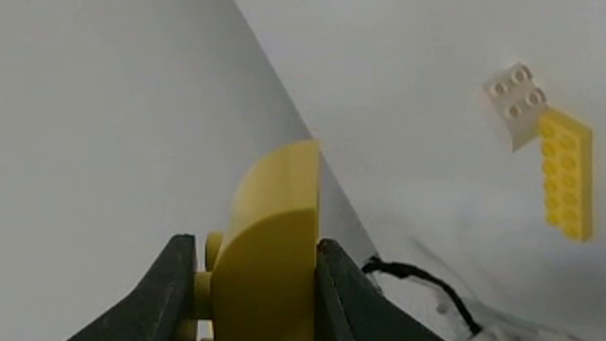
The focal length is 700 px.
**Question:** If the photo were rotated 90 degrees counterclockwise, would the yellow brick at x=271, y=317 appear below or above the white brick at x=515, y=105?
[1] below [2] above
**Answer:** 1

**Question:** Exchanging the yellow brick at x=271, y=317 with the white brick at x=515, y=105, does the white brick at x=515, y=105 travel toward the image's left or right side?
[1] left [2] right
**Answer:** 1

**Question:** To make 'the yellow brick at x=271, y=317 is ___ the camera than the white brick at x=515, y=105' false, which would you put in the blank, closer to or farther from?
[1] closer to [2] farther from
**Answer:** 2

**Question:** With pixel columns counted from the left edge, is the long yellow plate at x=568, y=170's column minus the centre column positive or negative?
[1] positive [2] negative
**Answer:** 1

